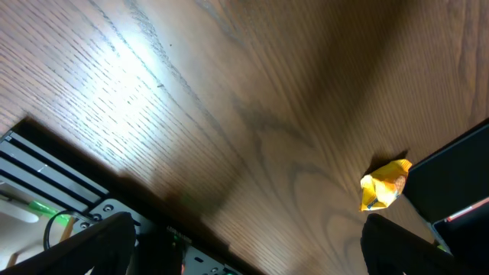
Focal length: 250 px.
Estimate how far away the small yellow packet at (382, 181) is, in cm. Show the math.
Actual size ~ 4.3 cm
Edge pixels: (376, 170), (393, 200)
Apparent size = sqrt((393 - 376)**2 + (200 - 170)**2) = 34 px
Depth = focal length * actual size / apparent size = 250 * 4.3 / 34 = 31.6 cm
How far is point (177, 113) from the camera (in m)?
0.255
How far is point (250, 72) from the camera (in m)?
0.245
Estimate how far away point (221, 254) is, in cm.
38.9
